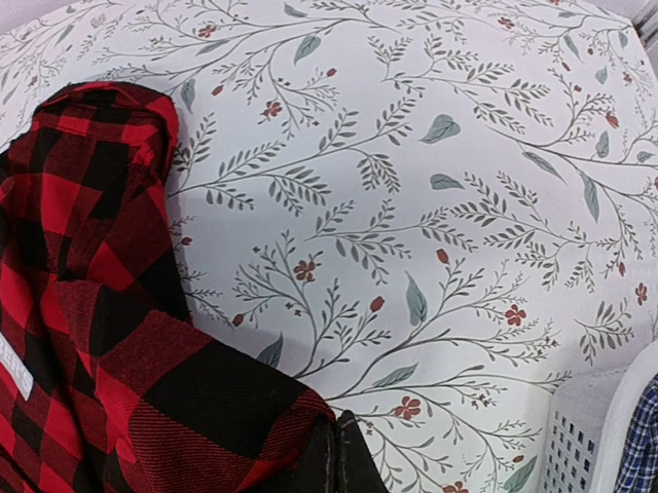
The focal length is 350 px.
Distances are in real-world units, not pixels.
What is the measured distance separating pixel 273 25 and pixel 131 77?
0.127m

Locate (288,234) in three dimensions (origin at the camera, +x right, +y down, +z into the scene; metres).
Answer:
(-0.026, -0.006, 0.214)

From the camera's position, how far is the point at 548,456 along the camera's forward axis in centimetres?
17.0

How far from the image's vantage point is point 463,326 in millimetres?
202

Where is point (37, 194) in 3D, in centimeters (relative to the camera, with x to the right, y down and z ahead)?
(-23.2, -4.0, 20.8)

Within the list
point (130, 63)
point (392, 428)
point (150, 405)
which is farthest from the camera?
point (130, 63)

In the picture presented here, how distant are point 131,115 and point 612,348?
0.394m

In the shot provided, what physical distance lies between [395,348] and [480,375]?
59 millimetres

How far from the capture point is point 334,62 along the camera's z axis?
234 millimetres

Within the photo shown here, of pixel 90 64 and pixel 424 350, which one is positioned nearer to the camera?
pixel 424 350

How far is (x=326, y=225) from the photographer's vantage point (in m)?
0.214

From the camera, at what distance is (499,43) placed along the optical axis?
0.236 meters

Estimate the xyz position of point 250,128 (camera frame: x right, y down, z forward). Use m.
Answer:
(-0.055, -0.079, 0.226)

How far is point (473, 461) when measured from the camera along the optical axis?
0.187 metres

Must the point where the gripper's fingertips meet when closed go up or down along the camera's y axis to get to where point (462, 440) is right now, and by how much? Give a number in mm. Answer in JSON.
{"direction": "down", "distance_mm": 73}

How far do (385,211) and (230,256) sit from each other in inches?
3.93

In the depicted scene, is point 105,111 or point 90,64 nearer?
point 105,111

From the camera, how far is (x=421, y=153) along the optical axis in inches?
8.68

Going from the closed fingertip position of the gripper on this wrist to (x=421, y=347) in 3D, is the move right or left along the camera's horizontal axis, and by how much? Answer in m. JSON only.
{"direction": "right", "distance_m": 0.053}

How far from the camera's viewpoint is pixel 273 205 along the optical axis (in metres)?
0.217

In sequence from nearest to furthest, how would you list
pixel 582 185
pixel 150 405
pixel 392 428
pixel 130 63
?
pixel 150 405 < pixel 392 428 < pixel 582 185 < pixel 130 63

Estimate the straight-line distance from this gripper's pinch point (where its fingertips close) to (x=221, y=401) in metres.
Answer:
0.064

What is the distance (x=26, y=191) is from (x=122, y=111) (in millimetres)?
109

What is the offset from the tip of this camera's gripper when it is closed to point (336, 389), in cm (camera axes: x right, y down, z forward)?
(0.2, 3.4, 10.4)

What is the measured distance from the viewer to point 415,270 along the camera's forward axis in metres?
0.208

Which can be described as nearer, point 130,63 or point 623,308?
point 623,308

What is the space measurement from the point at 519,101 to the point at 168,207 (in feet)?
0.881
